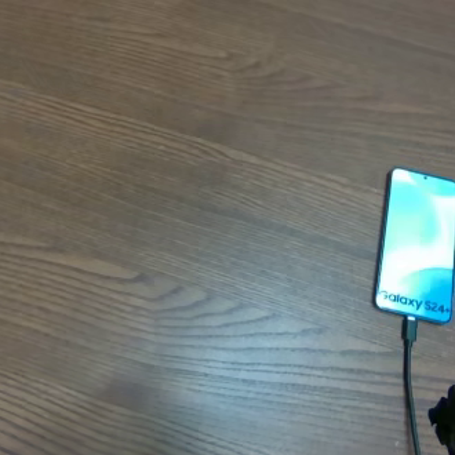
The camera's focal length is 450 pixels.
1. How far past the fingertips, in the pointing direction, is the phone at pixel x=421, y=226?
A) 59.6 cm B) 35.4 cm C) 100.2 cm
B
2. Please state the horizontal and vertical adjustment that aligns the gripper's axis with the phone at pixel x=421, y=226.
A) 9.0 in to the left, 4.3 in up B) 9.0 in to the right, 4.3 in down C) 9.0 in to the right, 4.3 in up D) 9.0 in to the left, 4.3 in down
B
